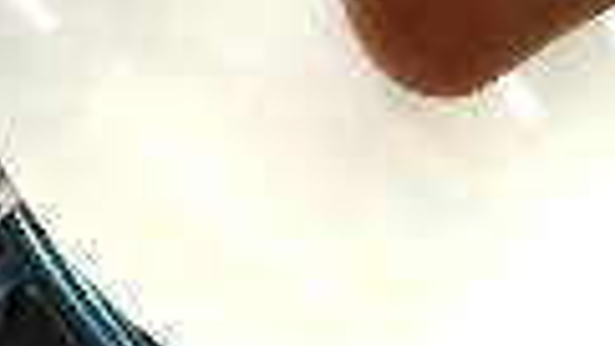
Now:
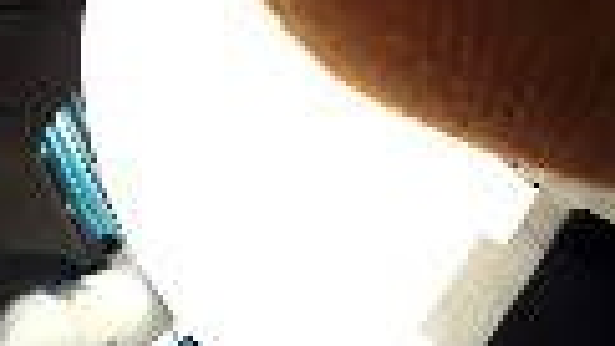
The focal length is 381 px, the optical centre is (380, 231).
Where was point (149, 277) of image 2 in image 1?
out of view
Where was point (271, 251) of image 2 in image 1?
[121, 78]
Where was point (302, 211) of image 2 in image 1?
[176, 14]
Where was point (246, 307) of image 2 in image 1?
[81, 163]
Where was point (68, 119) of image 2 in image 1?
out of view
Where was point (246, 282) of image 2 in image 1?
[82, 123]
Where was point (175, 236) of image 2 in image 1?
[2, 48]
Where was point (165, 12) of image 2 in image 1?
out of view
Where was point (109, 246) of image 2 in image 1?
out of view
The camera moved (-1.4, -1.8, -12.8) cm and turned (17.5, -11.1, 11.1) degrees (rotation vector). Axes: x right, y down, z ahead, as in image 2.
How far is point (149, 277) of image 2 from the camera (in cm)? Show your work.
Same point in image 1: out of view, so can't triangulate
Depth by eye: about 37.8 cm
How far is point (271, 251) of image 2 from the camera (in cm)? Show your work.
Same point in image 1: (121, 78)
Lens distortion: too large to triangulate
Depth by eye: about 35.0 cm
